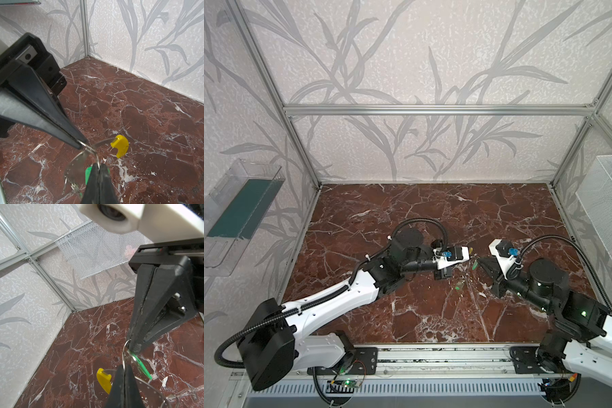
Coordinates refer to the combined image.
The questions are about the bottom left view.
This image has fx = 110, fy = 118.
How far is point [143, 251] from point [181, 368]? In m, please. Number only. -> 0.316
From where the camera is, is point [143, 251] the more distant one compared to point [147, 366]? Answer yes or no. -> no
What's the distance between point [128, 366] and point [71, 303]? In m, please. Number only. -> 0.824
